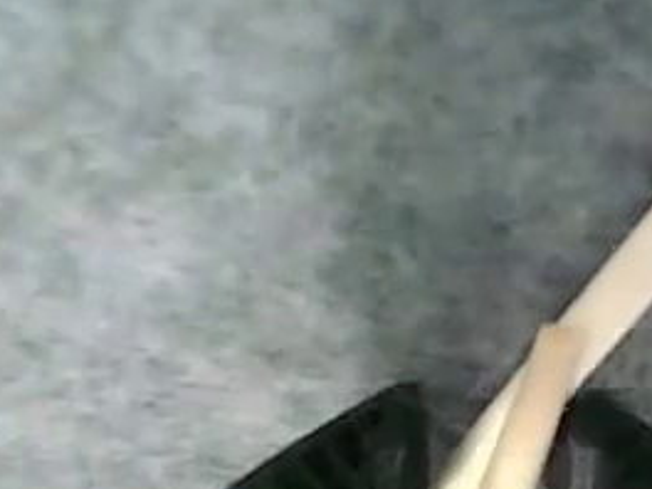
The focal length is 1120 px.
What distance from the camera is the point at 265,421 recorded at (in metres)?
0.122

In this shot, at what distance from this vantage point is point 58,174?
0.360ft

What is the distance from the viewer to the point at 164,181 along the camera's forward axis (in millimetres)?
108

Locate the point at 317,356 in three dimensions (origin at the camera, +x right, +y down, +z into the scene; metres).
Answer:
(-0.001, 0.012, 0.116)

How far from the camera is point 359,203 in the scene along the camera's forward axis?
106 mm

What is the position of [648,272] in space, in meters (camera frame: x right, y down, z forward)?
(0.030, 0.003, 0.101)

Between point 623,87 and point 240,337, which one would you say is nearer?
point 623,87

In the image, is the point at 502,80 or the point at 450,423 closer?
the point at 502,80

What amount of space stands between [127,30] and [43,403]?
4.5 centimetres

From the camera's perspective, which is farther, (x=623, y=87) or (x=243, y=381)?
(x=243, y=381)

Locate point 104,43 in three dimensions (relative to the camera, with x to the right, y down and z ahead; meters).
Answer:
(-0.019, -0.018, 0.102)

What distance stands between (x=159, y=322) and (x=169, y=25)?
0.032 meters

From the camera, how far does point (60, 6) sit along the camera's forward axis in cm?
10.1

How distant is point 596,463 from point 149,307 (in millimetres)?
47

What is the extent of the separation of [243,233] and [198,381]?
0.019 meters

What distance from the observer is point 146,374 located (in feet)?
0.397

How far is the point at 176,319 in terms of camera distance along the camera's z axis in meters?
0.117

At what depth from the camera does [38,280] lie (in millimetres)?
116

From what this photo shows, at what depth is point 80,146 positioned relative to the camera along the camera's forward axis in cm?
10.8

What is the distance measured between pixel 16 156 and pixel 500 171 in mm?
45
